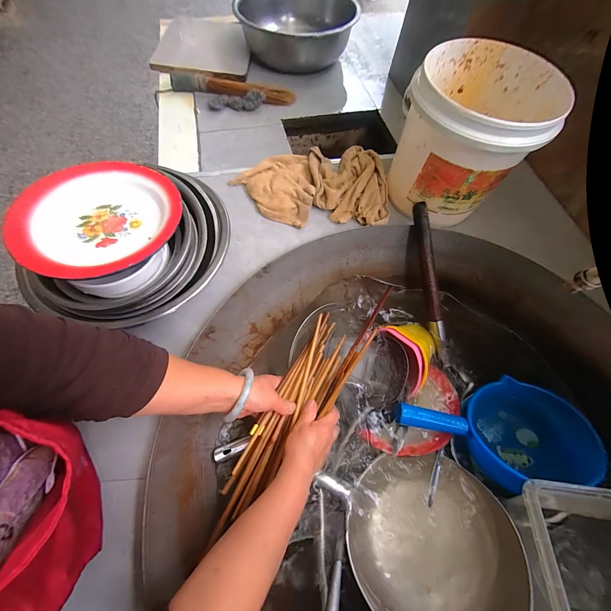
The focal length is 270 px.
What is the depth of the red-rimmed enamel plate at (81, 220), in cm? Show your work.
Endpoints: (4, 244), (180, 195)
Physical size ≈ 23.4 cm
Apparent size = √((180 − 4)² + (244 − 195)²) = 183 px
Depth = focal length × physical size / apparent size = 270 × 23.4 / 183 = 34.5 cm
